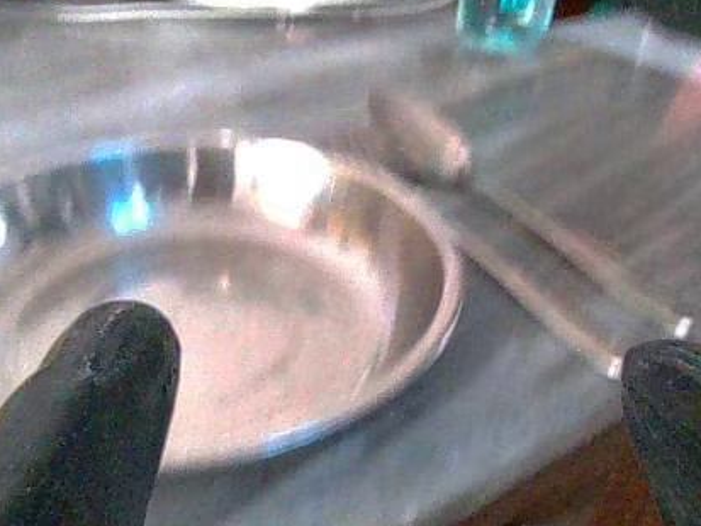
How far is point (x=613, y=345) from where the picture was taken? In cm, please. 22.2 cm.
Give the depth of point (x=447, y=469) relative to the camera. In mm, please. 181 mm.
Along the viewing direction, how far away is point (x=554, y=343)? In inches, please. 8.8 in.
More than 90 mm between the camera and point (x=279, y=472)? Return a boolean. True
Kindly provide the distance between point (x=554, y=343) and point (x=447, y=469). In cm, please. 6.7 cm.
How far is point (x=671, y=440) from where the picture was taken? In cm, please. 8.6 cm.
